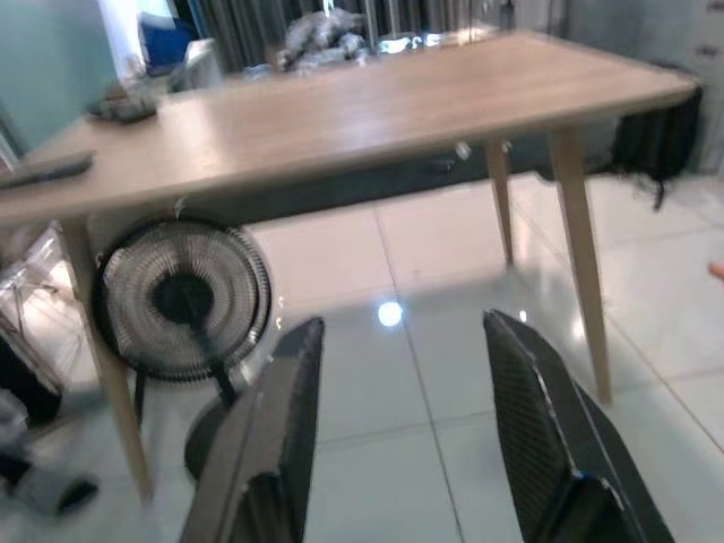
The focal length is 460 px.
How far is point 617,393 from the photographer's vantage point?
104.2 cm

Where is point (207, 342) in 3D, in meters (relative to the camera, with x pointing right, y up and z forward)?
(-0.300, -0.137, 0.860)

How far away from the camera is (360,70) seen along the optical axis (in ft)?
3.359

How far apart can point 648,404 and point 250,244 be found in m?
0.920

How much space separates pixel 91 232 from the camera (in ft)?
2.569

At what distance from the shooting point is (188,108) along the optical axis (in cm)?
98.8

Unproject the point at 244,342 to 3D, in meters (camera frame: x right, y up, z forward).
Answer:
(-0.237, -0.141, 0.889)

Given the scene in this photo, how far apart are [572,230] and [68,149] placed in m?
0.959

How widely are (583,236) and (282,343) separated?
0.845 m

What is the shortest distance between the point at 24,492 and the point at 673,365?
1.503 metres

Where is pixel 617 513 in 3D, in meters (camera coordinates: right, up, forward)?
(0.034, -0.033, 0.062)

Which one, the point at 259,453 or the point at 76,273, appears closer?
the point at 259,453

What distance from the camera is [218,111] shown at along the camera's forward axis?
0.922 m

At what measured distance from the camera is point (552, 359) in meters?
0.084

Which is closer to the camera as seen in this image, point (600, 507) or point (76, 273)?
point (600, 507)

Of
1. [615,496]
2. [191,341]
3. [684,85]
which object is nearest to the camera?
[615,496]

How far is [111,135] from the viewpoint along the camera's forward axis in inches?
35.61

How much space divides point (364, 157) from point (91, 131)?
68.5 cm

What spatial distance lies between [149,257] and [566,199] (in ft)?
2.452

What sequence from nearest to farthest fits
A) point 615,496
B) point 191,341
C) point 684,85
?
point 615,496 → point 684,85 → point 191,341

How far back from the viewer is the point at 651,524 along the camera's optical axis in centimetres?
6.2

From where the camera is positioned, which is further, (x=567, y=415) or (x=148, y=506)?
(x=148, y=506)

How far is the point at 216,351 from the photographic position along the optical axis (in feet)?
2.835
